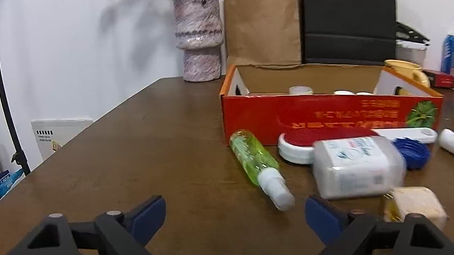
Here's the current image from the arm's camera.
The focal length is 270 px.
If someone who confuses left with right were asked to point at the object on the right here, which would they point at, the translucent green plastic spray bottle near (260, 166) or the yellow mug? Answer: the translucent green plastic spray bottle
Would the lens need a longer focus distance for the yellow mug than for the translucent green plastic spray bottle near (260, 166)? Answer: yes
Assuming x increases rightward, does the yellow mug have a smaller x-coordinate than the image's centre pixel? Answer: no
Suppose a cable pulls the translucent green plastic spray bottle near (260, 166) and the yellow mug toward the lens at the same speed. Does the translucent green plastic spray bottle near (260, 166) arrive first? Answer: yes
